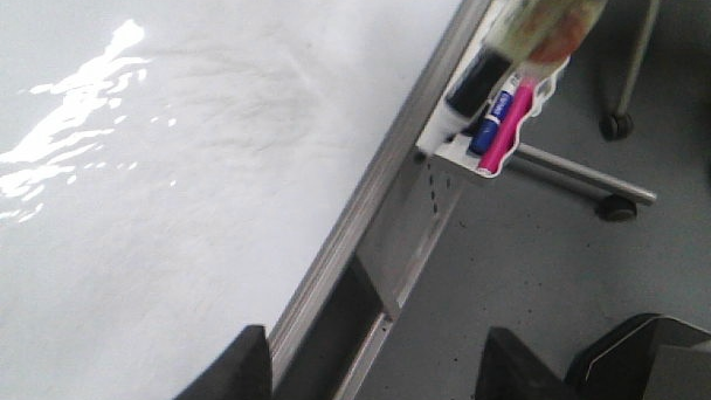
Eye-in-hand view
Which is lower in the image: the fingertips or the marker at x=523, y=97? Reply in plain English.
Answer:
In the image, the fingertips appear lower than the marker at x=523, y=97.
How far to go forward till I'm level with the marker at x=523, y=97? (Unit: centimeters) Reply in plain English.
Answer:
42.0 cm in the pointing direction.
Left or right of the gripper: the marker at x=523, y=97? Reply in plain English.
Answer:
My answer: right.
